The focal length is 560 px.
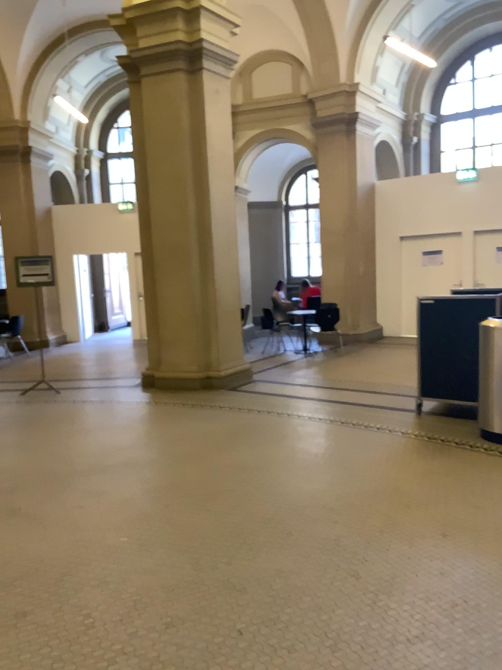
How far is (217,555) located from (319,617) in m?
0.74

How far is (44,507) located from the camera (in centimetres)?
374

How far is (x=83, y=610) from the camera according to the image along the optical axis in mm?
2611

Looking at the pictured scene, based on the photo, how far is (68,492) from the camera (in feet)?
13.0

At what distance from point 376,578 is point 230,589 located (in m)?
0.72

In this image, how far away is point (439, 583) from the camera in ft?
8.86

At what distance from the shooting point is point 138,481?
13.5ft

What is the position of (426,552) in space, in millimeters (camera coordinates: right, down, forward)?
(936, 1191, 2984)

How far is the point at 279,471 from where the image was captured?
4.22 metres

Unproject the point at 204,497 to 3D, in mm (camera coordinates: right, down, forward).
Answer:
(-310, 1145, 3799)

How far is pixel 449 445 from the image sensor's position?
4602mm

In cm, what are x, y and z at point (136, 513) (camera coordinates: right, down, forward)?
(-73, 119, 360)

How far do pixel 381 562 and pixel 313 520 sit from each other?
0.57 m

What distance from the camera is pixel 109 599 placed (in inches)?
106

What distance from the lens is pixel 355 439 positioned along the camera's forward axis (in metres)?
4.86
